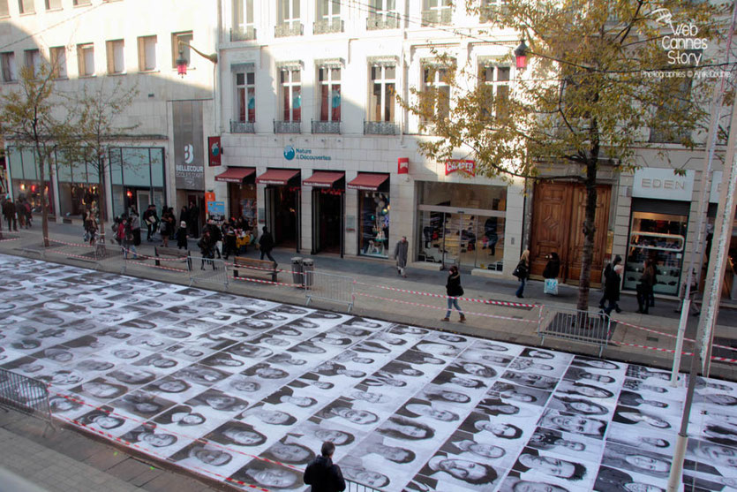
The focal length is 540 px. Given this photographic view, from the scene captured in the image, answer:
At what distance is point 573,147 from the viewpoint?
14.1 metres

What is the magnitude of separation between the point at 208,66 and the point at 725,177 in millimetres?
23840

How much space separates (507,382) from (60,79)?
103 ft

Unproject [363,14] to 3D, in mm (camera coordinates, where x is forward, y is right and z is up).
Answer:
(22016, -215, 9396)

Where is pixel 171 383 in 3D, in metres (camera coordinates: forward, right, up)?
(11.31, -4.11, -2.87)

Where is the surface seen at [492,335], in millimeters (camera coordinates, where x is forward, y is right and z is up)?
(14375, 3278, -2365)

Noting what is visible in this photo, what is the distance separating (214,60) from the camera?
25516 millimetres

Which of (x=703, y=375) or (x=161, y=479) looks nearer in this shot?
(x=161, y=479)

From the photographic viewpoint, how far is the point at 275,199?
1014 inches

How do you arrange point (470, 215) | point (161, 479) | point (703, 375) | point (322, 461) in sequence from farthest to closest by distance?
point (470, 215) → point (703, 375) → point (161, 479) → point (322, 461)

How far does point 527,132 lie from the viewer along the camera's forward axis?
14.7 meters

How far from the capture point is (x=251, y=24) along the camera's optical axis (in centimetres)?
2491

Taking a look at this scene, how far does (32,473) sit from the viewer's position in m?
8.22

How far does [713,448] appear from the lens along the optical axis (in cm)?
912

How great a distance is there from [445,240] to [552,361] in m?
9.89

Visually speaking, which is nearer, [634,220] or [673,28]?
[673,28]

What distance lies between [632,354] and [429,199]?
1081cm

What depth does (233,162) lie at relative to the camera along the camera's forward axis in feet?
84.8

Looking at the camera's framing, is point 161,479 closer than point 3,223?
Yes

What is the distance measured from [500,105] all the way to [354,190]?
10.1 metres

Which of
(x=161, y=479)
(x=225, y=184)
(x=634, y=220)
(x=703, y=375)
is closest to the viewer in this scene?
(x=161, y=479)

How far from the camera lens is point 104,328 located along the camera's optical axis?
48.2 ft

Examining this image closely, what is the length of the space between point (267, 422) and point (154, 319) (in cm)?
722
